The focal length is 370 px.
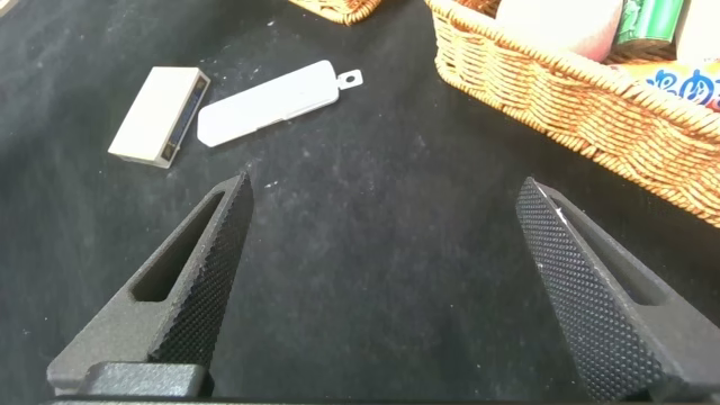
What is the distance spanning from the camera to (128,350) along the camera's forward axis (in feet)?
0.22

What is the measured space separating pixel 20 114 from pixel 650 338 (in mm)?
611

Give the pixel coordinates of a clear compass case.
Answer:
(270, 104)

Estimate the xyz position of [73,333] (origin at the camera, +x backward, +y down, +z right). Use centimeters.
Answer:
(-28.5, 10.0, -22.4)

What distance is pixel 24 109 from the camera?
1.445 ft

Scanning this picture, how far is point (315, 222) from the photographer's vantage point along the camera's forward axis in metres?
0.26

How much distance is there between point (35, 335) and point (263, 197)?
226 mm

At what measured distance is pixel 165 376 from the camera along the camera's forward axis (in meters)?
0.06

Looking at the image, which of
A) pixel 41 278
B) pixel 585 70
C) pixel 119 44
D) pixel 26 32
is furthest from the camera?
pixel 26 32

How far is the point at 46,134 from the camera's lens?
40.5 centimetres

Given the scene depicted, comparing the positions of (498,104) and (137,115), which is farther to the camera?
(137,115)

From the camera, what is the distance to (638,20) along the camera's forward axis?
0.666ft

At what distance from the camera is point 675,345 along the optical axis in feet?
0.22

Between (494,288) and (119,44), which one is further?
(119,44)

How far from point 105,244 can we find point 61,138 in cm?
16.9

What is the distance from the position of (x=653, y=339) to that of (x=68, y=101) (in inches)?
21.32

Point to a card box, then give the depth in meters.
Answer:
[158,115], 0.331 meters

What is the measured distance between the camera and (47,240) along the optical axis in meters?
0.34

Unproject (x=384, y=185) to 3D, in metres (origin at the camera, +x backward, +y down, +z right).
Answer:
(-0.251, -0.015, 0.019)
